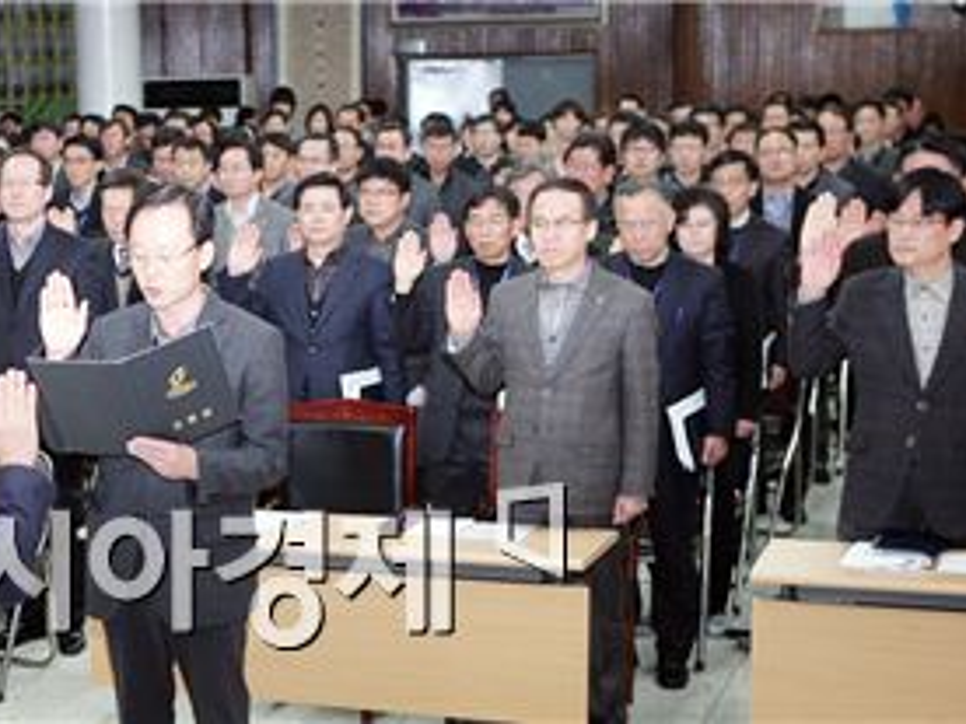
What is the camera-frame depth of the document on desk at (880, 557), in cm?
414.8
